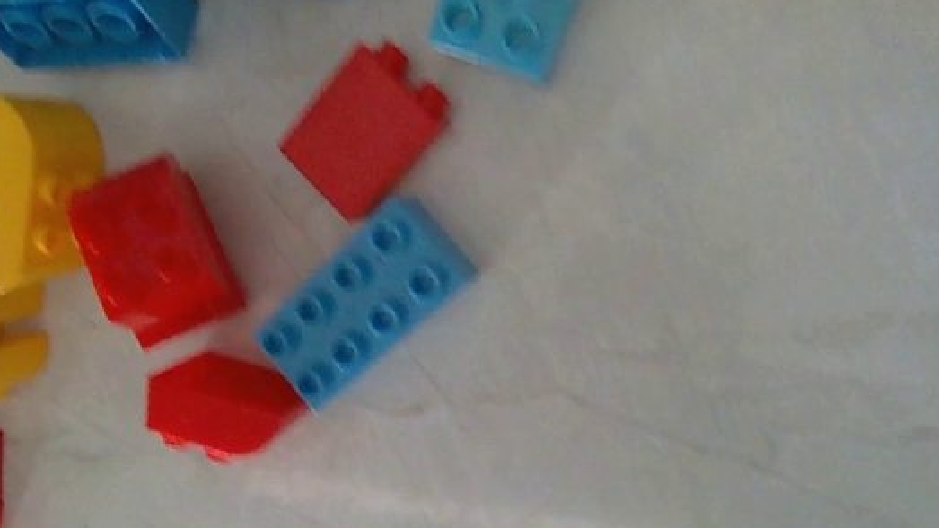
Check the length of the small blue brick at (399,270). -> 6.5 cm
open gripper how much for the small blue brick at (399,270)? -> 2.9 cm
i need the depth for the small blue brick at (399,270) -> 19.8 cm
